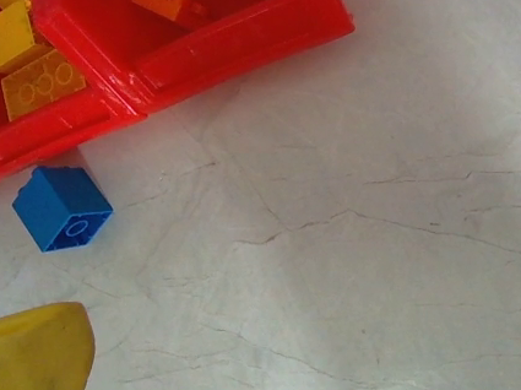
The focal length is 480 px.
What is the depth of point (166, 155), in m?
0.283
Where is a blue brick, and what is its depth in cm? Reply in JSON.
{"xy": [61, 207], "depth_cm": 26.9}
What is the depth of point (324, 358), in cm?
24.2
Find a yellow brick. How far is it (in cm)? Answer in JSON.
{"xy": [12, 44], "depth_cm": 27.7}
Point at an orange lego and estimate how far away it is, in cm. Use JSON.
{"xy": [175, 7], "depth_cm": 23.9}
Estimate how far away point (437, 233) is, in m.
0.225
